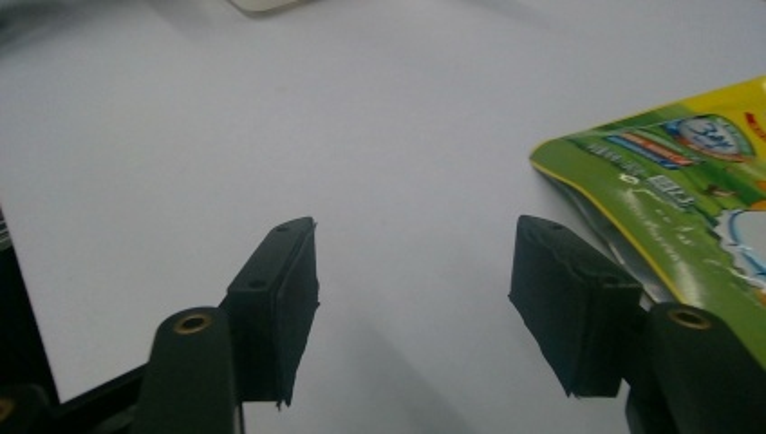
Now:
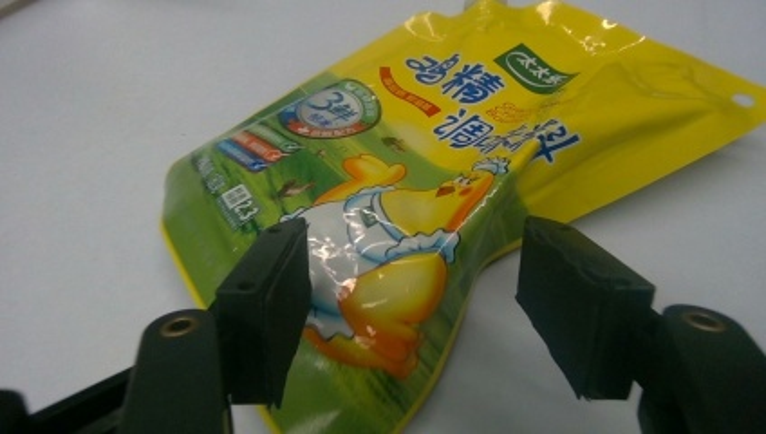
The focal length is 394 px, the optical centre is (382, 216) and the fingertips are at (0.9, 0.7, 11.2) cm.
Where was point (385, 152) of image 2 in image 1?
out of view
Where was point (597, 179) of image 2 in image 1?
out of view
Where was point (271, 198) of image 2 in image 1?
[701, 193]
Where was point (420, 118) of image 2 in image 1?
out of view
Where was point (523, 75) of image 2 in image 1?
out of view
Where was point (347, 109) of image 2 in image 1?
[723, 140]
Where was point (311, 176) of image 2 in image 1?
[731, 186]
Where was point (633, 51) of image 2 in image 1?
out of view
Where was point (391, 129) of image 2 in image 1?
out of view
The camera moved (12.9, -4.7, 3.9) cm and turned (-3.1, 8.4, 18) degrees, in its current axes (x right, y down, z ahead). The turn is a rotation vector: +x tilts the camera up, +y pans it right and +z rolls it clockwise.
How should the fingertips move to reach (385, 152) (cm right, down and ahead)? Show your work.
Same point in image 1: out of view, so can't triangulate
Depth ~ 14.4 cm
Right of the camera = (x - centre x) * depth / focal length = (385 - 382) * 14.4 / 394 = 0.1 cm
Down from the camera = (y - centre y) * depth / focal length = (152 - 216) * 14.4 / 394 = -2.3 cm
From the fingertips = (right, down, depth) - fingertips = (0.1, -2.3, 14.4) - (0.9, 0.7, 11.2) = (-0.8, -3.0, 3.2) cm
Is that point where the fingertips would close? no
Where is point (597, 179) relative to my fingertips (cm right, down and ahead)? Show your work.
Same point in image 1: out of view, so can't triangulate
Depth ~ 12.7 cm
Right of the camera = (x - centre x) * depth / focal length = (597 - 382) * 12.7 / 394 = 6.9 cm
Down from the camera = (y - centre y) * depth / focal length = (179 - 216) * 12.7 / 394 = -1.2 cm
From the fingertips = (right, down, depth) - fingertips = (6.9, -1.2, 12.7) - (0.9, 0.7, 11.2) = (6.0, -1.9, 1.5) cm
Is that point where the fingertips would close? no
